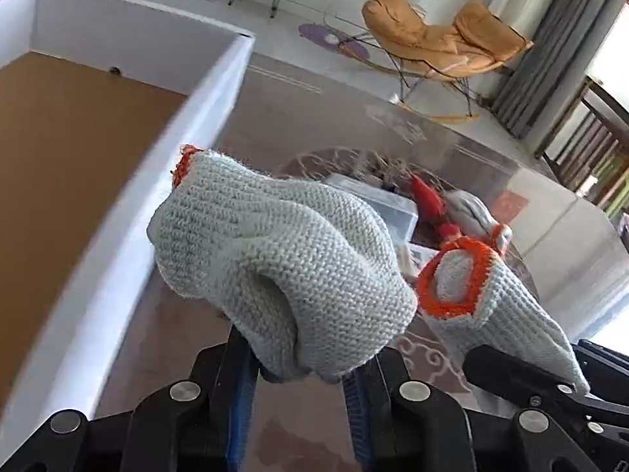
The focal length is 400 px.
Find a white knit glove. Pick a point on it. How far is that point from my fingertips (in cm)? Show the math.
Where the fingertips would meet: at (293, 318), depth ≈ 13.1 cm
White knit glove: at (298, 262), depth ≈ 8.4 cm
Forward = object depth − fingertip depth = 8.4 − 13.1 = -4.7 cm
Right of the fingertips ≈ 0.1 cm
Down from the fingertips ≈ -2.4 cm
Total distance = √(forward² + right² + down²) = √((-4.7)² + 0.1² + (-2.4)²) = 5.3 cm
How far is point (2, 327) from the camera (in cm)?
21.6
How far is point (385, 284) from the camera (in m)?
0.088
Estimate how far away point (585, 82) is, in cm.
212.1
